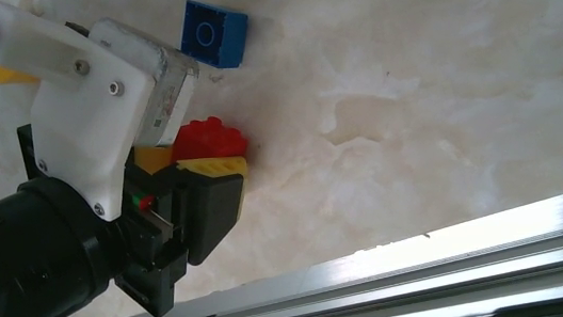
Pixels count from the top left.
How wide is the blue lego at pixel <214, 31>, for grasping purposes (cm)? Answer in a sentence.

A gripper closing on the blue lego at pixel <214, 31> needs an opening of about 3.7 cm.

Can you estimate how far the red lego at pixel <203, 139> is from the blue lego at pixel <214, 31> (cm)? Answer in a sentence.

The blue lego at pixel <214, 31> and the red lego at pixel <203, 139> sit about 6.3 cm from each other.

Tell me the distance between the camera and the blue lego at pixel <214, 31>. Use cm. Answer in a sentence.

The range from the camera to the blue lego at pixel <214, 31> is 24.1 cm.

